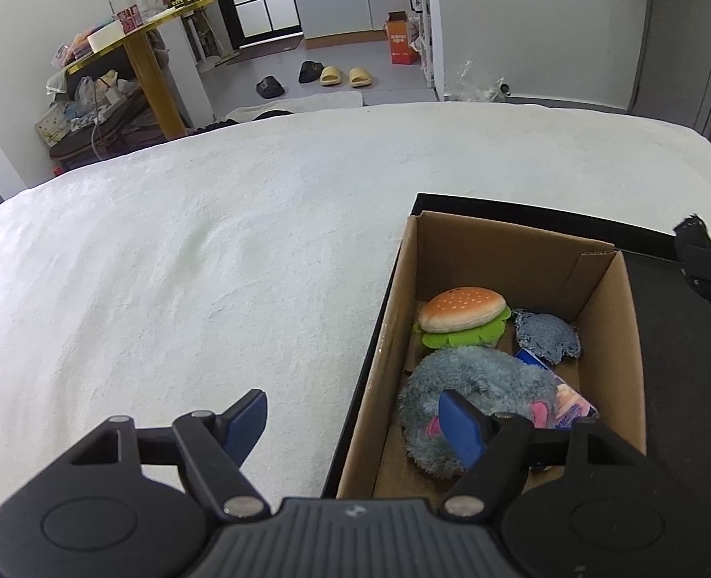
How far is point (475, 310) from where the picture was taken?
21.0 centimeters
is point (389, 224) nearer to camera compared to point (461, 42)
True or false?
True
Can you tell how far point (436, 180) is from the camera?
40.9 centimeters
